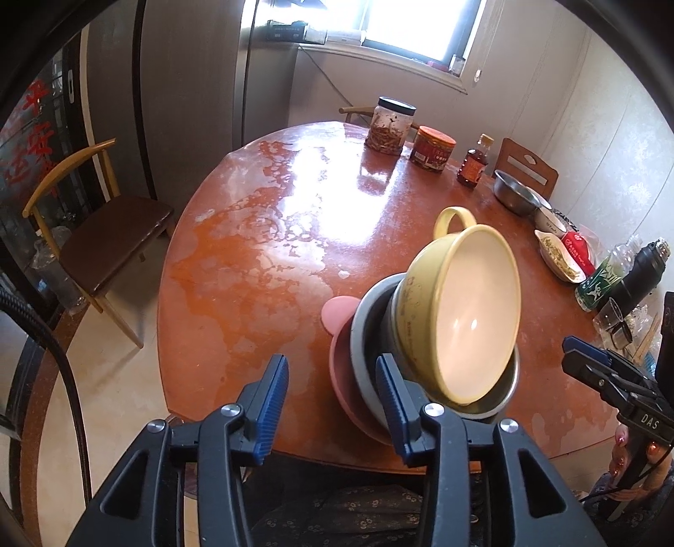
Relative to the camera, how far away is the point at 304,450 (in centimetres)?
17.8

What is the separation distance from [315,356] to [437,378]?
0.130 m

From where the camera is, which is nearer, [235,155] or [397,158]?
[235,155]

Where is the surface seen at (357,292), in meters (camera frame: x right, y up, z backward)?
(0.025, 0.001, -0.285)

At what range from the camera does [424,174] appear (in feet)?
1.790

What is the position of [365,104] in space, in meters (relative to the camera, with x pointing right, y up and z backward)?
(0.165, 1.029, -1.124)

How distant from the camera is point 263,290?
262mm

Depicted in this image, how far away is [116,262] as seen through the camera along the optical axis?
604 millimetres

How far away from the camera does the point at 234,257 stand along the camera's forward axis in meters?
0.280

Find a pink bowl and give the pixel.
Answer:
(341, 370)

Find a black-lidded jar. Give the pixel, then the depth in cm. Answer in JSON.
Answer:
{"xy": [390, 126], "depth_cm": 51.3}

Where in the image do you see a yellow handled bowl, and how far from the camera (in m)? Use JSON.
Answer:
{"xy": [464, 312], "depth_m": 0.179}

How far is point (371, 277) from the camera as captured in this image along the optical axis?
302mm

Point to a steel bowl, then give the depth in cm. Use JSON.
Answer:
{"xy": [514, 192], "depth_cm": 51.4}

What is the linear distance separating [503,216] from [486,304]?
19.81 inches

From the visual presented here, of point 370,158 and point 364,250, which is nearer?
point 364,250

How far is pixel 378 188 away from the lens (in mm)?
442

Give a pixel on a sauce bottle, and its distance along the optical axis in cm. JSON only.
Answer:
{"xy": [476, 166], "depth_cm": 52.1}

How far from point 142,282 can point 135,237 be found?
19.74 inches

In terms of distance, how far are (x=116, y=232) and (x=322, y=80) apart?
122.5cm

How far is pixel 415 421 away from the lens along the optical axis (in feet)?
0.235

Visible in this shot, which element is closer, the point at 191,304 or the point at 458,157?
the point at 191,304

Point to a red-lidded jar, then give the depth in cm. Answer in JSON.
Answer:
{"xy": [434, 150], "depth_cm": 52.1}
